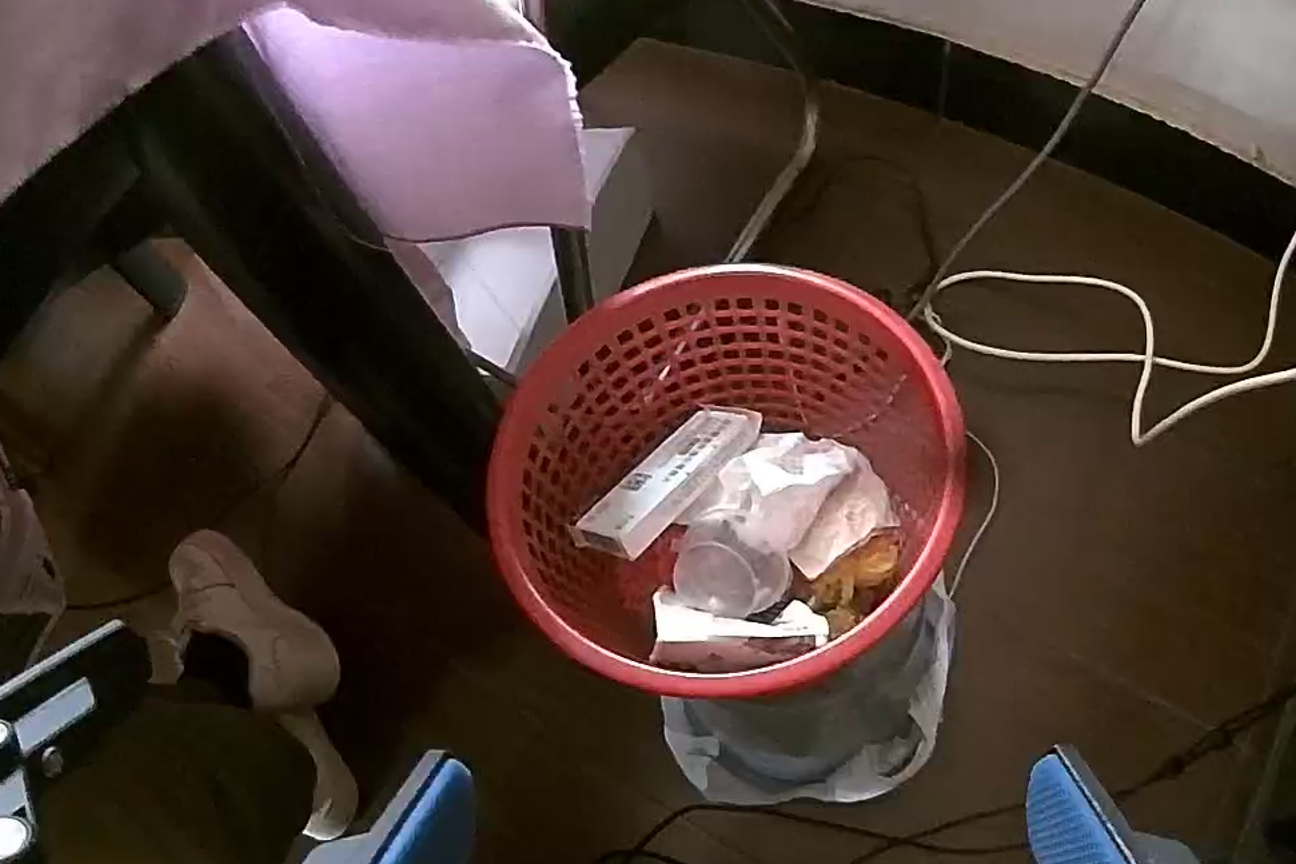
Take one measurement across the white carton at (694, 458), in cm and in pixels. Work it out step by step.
Actual size ≈ 10.7 cm
Edges: (596, 549), (748, 410)
Size in the image = √((748 − 596)² + (549 − 410)²) = 206 px
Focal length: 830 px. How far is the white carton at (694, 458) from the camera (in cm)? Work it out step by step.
Distance = focal length × actual size ÷ size in the image = 830 × 10.7 ÷ 206 = 43.1 cm
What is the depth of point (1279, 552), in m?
0.699
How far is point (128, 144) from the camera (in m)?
0.228
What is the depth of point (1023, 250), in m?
0.852
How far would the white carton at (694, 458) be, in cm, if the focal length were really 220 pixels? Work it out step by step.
Distance = focal length × actual size ÷ size in the image = 220 × 10.7 ÷ 206 = 11.4 cm
